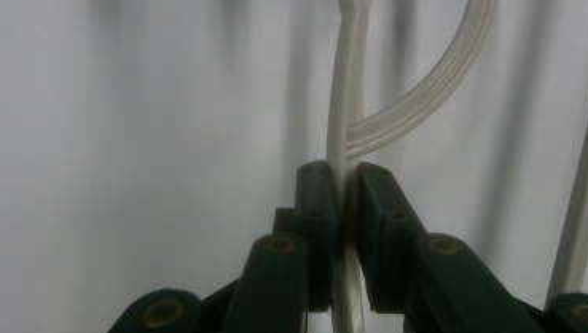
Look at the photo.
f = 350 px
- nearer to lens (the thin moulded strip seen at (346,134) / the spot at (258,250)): spot at (258,250)
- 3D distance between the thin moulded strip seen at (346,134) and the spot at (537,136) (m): 0.108
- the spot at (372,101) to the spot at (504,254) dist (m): 0.089
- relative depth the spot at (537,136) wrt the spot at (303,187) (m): 0.061
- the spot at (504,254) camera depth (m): 0.148
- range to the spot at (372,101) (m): 0.149
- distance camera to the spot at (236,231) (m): 0.148
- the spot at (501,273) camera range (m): 0.148
